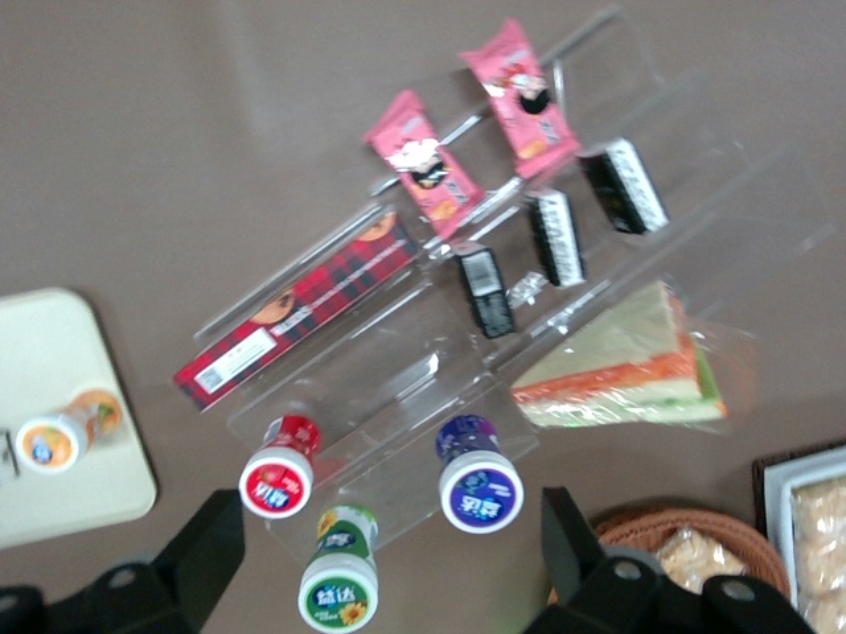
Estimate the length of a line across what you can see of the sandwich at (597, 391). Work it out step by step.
True size ≈ 13.5 cm
Endpoints: (533, 422), (698, 344)
Size in pixels = √((698 - 533)² + (422 - 344)²) = 183 px
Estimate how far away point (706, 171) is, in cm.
53.0
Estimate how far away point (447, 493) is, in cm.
33.8
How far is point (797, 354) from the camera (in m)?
0.583
